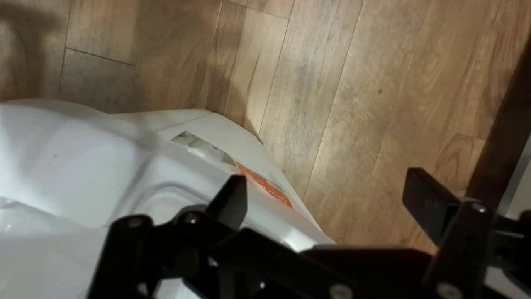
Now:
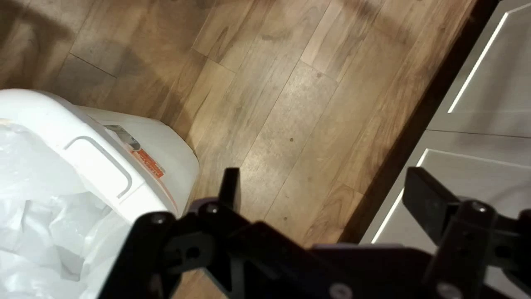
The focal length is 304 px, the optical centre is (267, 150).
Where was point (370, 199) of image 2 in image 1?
[495, 144]
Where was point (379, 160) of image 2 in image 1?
[500, 89]
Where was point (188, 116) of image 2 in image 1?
[240, 93]
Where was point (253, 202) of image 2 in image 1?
[346, 184]
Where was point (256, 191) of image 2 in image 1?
[346, 168]
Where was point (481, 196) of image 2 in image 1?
out of view
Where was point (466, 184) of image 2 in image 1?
out of view
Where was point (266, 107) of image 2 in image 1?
[338, 55]
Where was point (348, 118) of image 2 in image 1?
[451, 43]
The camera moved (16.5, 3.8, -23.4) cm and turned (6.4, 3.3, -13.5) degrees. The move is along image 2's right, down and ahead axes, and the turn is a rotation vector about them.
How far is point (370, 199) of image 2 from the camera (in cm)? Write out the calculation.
Match in image 1: (495, 144)
Lens distortion: small
Without the rotation = (495, 144) rotated by (-6.4, -3.3, 13.5) degrees = (463, 227)
Disparity in x = 463 - 370 = 93 px
Pixels from centre = 463 - 267 = 196 px
Depth = (focal length * move right - pixels from centre * move ahead) / disparity = (304 * 16.5 - 196 * (-23.4)) / 93 = (5016 - (-4586.4)) / 93 = 9602.4 / 93 = 103.3 cm
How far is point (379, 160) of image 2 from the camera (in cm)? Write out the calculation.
Match in image 1: (500, 89)
Lens distortion: small
Without the rotation = (500, 89) rotated by (-6.4, -3.3, 13.5) degrees = (476, 176)
Disparity in x = 476 - 379 = 97 px
Pixels from centre = 476 - 267 = 209 px
Depth = (focal length * move right - pixels from centre * move ahead) / disparity = (304 * 16.5 - 209 * (-23.4)) / 97 = (5016 - (-4890.6)) / 97 = 9906.6 / 97 = 102.1 cm
